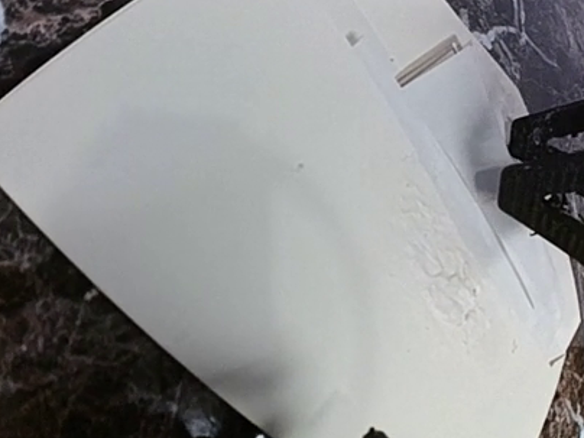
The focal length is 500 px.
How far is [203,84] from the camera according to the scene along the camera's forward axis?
10.5 centimetres

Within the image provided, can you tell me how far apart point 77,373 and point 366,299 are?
0.241ft

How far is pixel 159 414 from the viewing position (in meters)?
0.093

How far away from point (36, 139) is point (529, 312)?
0.182 m

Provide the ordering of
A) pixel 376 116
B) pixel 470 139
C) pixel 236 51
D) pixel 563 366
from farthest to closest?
pixel 563 366, pixel 470 139, pixel 376 116, pixel 236 51

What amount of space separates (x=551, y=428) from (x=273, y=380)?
0.553 ft

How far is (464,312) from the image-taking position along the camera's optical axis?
0.504 ft

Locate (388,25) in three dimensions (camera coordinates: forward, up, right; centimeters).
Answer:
(14.6, 6.0, 3.1)

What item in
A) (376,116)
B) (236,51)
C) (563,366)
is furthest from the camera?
(563,366)

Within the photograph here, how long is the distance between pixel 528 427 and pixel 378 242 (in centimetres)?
12.5

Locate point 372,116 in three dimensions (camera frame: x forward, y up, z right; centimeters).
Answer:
(13.6, 2.8, 2.2)

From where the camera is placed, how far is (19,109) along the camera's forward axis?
0.081 meters

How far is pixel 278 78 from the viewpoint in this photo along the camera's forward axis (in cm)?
11.7

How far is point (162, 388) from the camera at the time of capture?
94 millimetres

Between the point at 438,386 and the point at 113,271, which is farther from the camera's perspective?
the point at 438,386

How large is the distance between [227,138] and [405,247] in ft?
0.201

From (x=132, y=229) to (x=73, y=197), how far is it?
13 mm

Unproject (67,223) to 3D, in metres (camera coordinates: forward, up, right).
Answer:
(0.085, -0.001, -0.041)

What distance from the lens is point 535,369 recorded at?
0.610 ft

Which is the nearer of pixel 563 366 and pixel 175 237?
pixel 175 237

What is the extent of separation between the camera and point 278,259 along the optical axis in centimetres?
11.2

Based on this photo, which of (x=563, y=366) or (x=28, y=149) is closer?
(x=28, y=149)

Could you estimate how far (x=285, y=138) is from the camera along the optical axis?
0.116m
